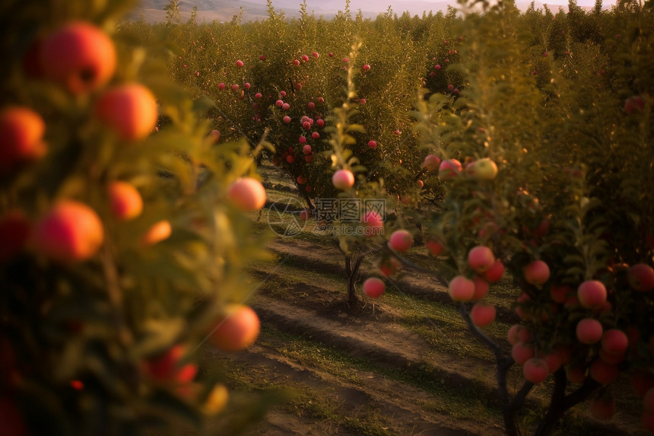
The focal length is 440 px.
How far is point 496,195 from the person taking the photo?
1.85 meters

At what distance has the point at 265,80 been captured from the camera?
6359mm

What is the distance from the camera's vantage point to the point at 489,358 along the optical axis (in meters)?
4.80

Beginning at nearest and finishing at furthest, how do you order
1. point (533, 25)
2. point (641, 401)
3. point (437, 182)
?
point (641, 401) → point (437, 182) → point (533, 25)

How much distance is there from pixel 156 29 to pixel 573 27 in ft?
51.8

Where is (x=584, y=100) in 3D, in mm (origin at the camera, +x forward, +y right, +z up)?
(2893, 1705, 776)

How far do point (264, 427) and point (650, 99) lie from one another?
3.53 m

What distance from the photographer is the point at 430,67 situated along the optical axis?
10148 mm

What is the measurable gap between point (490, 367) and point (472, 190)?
10.9ft

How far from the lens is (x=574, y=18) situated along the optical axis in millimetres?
13672

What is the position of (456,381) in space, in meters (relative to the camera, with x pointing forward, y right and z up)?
(4.42, 1.31, -1.65)

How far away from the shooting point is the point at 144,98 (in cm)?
69

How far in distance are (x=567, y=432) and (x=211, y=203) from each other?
4.20 m

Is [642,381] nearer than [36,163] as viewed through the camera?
No

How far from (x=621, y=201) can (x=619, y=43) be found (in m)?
1.04

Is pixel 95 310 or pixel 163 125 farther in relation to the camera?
pixel 163 125

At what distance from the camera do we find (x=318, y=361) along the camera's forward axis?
477 centimetres

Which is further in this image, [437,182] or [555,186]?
[437,182]

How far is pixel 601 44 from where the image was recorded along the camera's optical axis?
11148 mm

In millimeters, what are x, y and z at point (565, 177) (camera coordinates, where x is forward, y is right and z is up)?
(2123, 1159, 196)

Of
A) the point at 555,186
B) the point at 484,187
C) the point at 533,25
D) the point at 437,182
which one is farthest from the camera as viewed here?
the point at 533,25

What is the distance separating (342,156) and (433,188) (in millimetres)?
4038

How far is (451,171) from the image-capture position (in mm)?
2088
